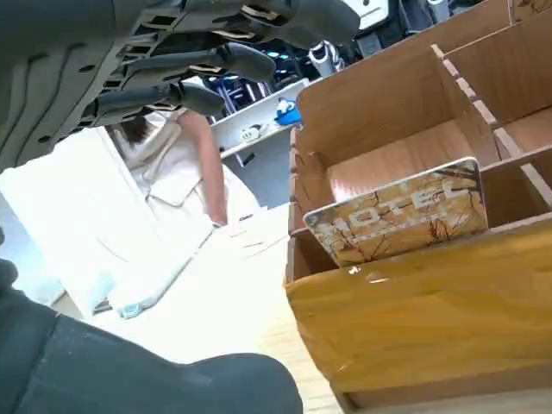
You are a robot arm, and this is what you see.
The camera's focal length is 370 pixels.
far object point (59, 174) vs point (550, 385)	point (59, 174)
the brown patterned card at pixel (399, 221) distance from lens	12.6 cm
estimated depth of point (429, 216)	12.5 cm
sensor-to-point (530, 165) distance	14.2 cm
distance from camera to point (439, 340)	14.3 cm
